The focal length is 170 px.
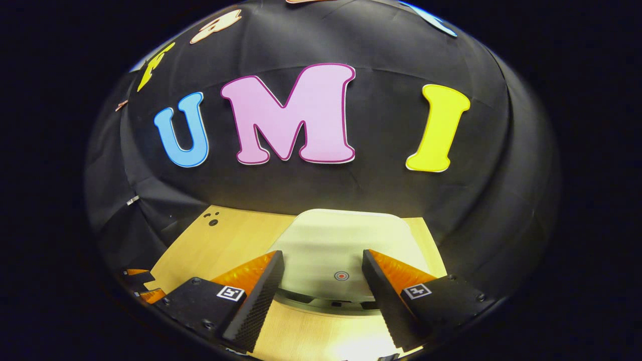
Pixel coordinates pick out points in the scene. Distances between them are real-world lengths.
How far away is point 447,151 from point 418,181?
0.142 meters

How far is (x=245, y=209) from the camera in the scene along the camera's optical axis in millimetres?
692

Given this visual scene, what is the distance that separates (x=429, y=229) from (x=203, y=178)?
1005 millimetres

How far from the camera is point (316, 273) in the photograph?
0.482 feet

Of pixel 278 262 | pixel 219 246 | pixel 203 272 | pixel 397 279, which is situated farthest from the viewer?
pixel 219 246

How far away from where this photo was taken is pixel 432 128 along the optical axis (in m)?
0.308

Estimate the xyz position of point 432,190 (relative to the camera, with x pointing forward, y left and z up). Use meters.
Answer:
(0.446, -0.374, -0.018)

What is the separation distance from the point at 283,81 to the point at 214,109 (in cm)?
22.2

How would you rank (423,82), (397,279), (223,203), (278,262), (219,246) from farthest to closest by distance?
(223,203) → (219,246) → (423,82) → (278,262) → (397,279)

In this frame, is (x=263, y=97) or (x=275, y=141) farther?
(x=275, y=141)

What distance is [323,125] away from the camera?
35.6 cm

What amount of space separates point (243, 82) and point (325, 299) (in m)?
0.492

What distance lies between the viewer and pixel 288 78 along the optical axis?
11.25 inches

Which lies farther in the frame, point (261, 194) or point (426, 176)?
point (261, 194)

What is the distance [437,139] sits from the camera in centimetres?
32.5

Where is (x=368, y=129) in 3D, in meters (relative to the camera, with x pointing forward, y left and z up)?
(0.350, -0.114, 0.152)

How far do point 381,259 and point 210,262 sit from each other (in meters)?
0.585

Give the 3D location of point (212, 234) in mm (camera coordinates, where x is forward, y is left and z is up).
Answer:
(549, 466, -236)

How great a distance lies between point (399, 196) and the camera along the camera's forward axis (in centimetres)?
48.8

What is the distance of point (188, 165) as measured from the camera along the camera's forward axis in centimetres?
46.2

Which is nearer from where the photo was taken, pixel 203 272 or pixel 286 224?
pixel 203 272

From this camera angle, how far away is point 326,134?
0.370 m

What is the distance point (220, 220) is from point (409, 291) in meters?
0.790
